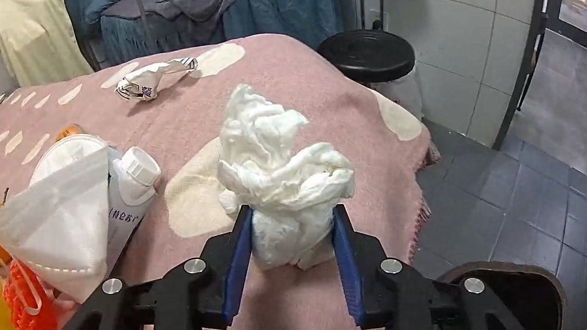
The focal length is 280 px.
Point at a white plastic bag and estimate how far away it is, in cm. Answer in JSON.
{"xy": [291, 194], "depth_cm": 10.7}
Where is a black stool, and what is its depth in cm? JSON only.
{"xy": [367, 56], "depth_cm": 80.5}
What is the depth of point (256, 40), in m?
0.31
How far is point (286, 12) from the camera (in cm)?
83.2
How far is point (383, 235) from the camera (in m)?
0.15
